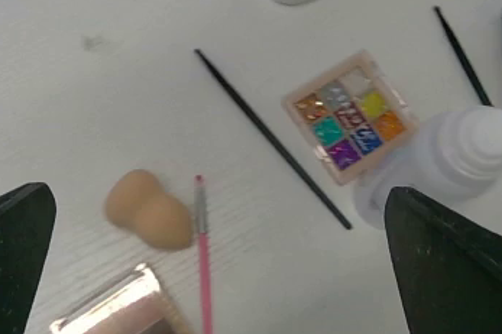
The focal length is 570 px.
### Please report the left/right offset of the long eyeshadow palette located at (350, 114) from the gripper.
3.2 inches right

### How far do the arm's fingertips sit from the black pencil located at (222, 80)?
about 9.8 inches

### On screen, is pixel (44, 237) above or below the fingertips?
below

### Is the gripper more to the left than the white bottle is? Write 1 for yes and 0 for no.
1

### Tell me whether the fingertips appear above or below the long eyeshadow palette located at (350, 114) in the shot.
below

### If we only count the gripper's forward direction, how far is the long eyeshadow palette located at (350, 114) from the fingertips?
about 6.9 inches

